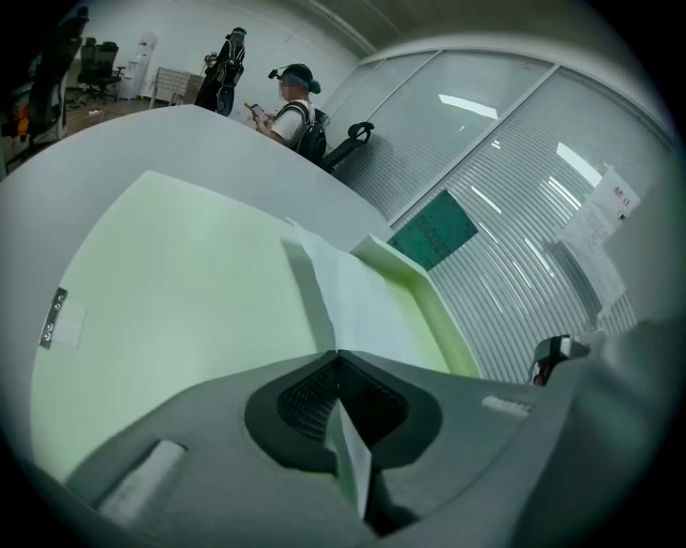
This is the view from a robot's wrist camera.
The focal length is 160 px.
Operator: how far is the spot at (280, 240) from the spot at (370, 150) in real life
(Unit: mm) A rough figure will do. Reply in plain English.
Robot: Around 1358 millimeters, point to point.
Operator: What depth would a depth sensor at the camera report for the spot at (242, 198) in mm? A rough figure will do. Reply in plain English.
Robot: It's about 191 millimeters away.
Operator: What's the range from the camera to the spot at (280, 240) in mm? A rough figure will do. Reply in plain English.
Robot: I'd estimate 188 millimeters.
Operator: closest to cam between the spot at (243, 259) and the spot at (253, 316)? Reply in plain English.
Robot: The spot at (253, 316) is closer to the camera.
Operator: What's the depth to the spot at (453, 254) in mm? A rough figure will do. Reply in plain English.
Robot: Roughly 599 millimeters from the viewpoint.
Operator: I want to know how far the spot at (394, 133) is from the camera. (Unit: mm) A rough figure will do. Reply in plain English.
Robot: Its depth is about 951 millimeters.
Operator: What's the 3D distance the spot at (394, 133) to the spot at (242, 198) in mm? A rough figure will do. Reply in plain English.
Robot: Around 1318 millimeters.
